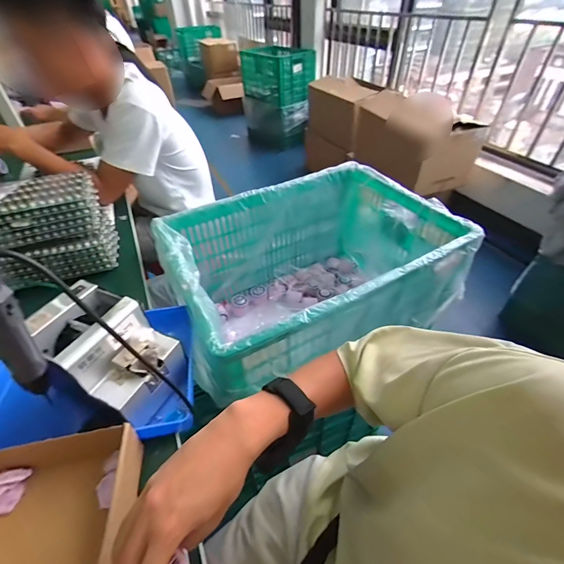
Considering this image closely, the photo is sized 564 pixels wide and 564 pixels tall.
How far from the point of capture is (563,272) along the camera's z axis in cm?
118.4

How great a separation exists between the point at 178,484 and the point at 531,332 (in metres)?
1.57

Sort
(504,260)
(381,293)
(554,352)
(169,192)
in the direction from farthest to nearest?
(504,260) > (554,352) > (169,192) > (381,293)

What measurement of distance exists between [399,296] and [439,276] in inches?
4.54

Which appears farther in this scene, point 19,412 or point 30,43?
point 30,43

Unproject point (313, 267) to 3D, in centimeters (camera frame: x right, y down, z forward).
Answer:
(11.6, -5.3, 113.5)

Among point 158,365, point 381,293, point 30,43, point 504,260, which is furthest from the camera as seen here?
point 504,260

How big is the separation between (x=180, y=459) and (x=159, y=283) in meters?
0.48

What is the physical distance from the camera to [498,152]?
1838 millimetres

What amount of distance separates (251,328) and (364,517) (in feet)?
2.21

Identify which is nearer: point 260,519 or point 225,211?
point 260,519

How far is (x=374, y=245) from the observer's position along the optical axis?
102.4 cm

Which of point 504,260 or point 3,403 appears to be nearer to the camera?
point 3,403

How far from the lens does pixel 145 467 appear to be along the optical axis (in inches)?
16.78

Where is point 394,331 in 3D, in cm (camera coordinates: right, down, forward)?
(14.0, 6.1, 38.2)

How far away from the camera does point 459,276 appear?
0.74 m

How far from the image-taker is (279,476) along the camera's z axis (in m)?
0.52

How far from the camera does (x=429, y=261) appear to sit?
24.94 inches

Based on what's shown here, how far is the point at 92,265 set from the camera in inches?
27.83

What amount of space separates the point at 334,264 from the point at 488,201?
1.42 m

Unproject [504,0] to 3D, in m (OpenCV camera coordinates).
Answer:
(1.243, -1.574, 1.721)

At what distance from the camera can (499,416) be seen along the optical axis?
18.2 centimetres

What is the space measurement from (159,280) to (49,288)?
9.90 inches
